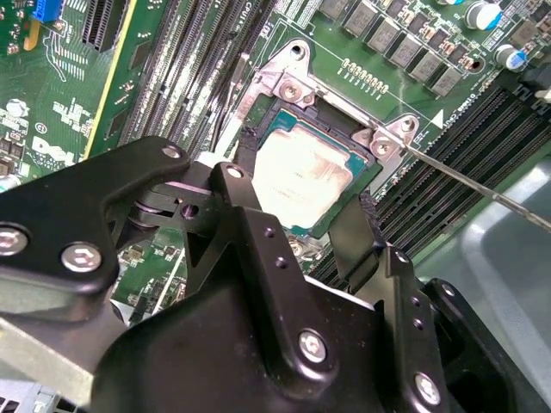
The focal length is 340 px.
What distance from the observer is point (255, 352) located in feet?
0.21

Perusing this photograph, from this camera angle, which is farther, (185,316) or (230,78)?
(230,78)

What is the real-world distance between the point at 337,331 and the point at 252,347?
0.02 metres

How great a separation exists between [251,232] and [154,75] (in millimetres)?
91

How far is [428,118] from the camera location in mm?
143

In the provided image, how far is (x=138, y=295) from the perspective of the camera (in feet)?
0.72

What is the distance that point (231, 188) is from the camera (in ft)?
0.33

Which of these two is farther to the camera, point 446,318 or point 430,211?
point 430,211

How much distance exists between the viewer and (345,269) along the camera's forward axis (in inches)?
5.07

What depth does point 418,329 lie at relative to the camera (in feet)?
0.27

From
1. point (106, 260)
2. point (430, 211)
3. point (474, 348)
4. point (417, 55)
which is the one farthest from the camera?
point (430, 211)

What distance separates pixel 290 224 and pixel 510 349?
104 millimetres

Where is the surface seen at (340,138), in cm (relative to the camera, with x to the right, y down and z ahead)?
(2.8, -2.8, 14.6)

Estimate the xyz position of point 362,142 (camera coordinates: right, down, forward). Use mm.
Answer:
(38, -27, 149)

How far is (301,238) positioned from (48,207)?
0.13 meters

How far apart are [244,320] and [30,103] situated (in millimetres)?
145

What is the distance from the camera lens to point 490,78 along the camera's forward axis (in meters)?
0.13

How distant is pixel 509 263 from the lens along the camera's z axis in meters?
0.15

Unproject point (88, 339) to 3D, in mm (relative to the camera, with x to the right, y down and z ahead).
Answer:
(-32, 23, 58)

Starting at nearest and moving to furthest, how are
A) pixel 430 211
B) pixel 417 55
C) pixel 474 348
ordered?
pixel 474 348 → pixel 417 55 → pixel 430 211

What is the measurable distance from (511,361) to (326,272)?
0.11 m

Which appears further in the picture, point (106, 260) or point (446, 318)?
point (446, 318)

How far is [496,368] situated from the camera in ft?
0.28
